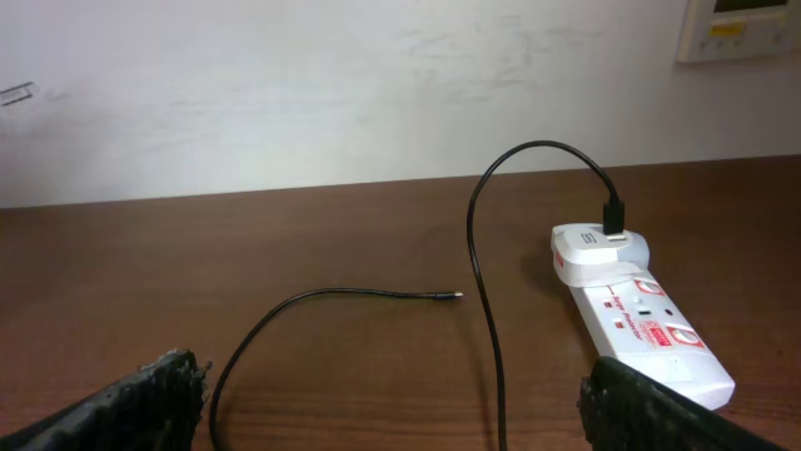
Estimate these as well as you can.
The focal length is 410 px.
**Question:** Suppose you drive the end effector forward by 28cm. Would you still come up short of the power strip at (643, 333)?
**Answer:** No.

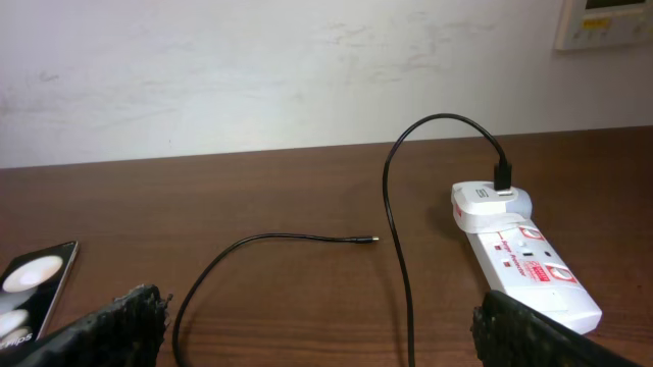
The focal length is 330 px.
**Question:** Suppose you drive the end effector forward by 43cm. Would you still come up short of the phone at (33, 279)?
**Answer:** No.

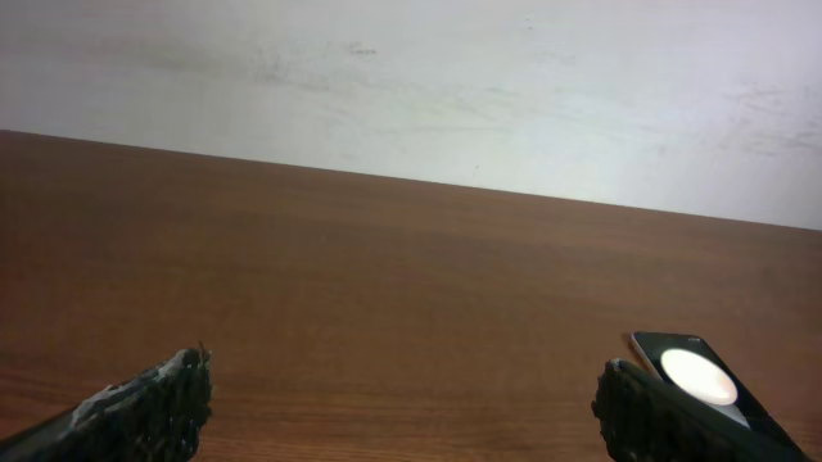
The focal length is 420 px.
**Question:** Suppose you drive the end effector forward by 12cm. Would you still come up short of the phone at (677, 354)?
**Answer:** Yes.

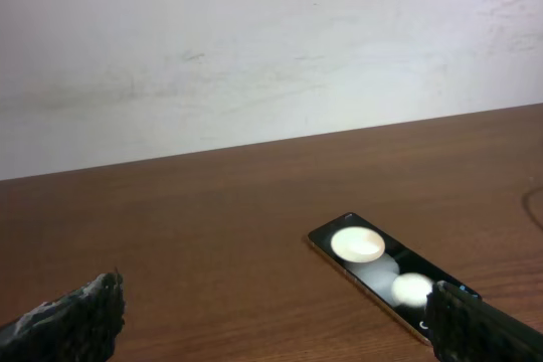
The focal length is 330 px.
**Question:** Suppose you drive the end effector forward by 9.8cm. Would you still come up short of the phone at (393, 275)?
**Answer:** Yes.

